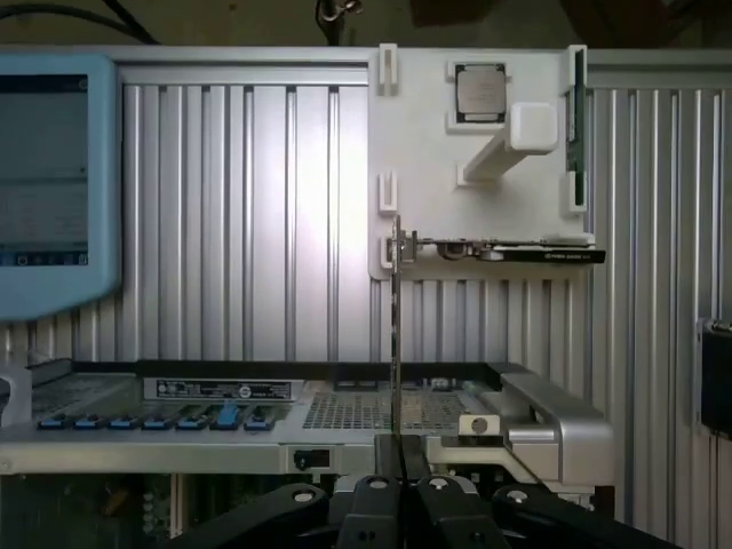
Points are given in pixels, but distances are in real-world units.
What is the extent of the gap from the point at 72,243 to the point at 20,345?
11.8cm

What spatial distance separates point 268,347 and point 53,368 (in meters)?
0.182

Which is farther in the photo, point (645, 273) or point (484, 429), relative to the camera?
point (645, 273)

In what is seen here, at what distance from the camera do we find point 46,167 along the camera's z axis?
0.379 metres

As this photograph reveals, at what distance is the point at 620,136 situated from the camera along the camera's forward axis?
0.420 metres

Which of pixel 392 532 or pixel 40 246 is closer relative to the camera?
pixel 392 532

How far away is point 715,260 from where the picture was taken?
0.421 metres

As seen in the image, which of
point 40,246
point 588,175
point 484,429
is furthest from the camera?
point 588,175

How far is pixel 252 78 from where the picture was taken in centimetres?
41.4

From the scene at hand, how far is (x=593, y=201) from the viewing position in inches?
16.50

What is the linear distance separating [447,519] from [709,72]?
514 millimetres

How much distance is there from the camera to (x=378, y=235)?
41.3 centimetres

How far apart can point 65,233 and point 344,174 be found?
0.246 meters

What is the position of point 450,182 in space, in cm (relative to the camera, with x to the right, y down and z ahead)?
(7.7, -8.8, 40.8)

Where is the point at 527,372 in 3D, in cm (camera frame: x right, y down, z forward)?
(13.2, 7.5, 36.5)

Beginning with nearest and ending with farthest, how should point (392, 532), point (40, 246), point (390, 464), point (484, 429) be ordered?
point (392, 532) → point (390, 464) → point (484, 429) → point (40, 246)

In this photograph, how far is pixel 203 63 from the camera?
41.4 cm

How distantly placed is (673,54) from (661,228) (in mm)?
164

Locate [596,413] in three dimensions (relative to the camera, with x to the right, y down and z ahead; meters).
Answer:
(0.135, 0.078, 0.260)

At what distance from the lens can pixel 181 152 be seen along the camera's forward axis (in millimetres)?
415

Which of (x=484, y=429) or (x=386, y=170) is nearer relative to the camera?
(x=484, y=429)

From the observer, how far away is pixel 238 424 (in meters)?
0.275

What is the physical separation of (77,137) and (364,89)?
253 millimetres
